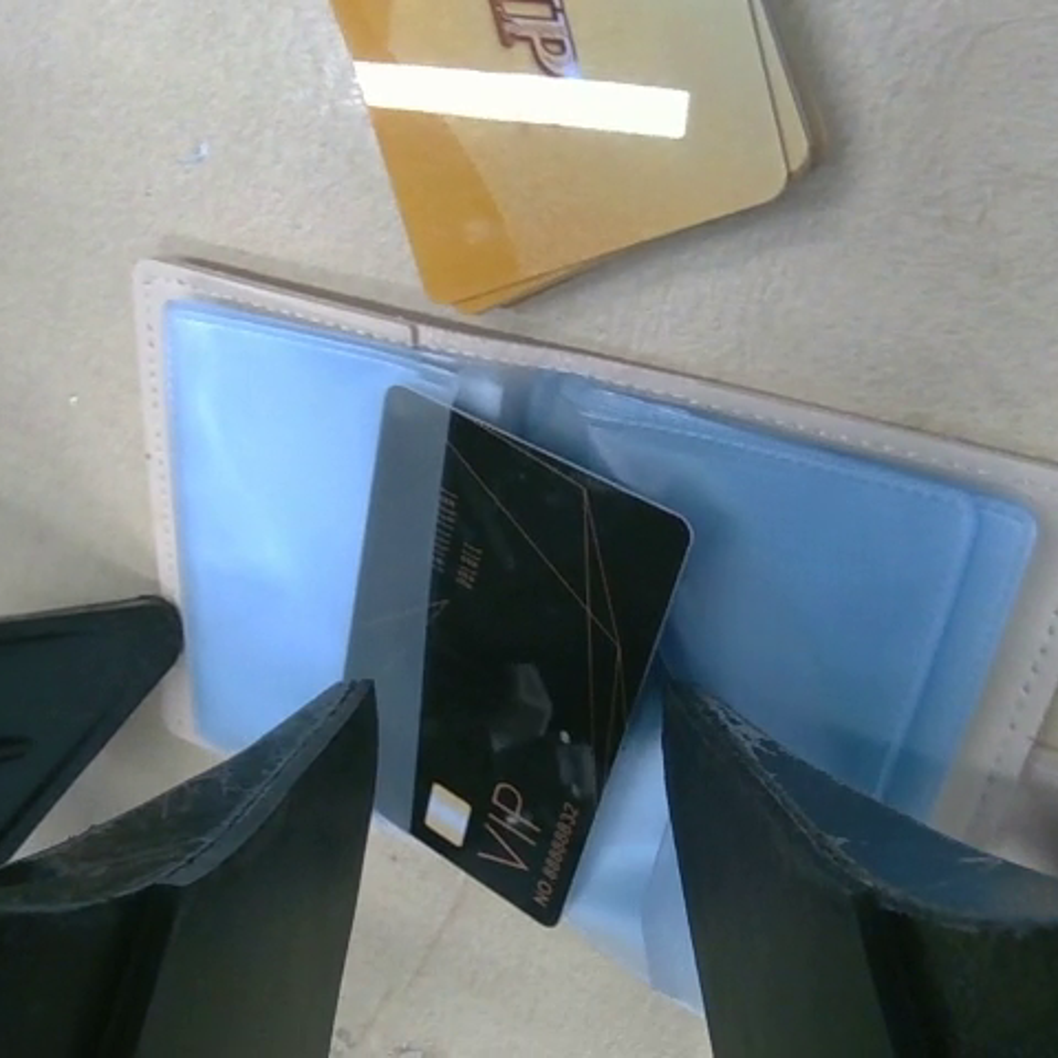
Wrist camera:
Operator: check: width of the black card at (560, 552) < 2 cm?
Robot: No
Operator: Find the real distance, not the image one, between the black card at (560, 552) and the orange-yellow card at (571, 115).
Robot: About 61 mm.
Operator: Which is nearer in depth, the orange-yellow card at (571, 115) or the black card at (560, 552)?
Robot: That's the orange-yellow card.
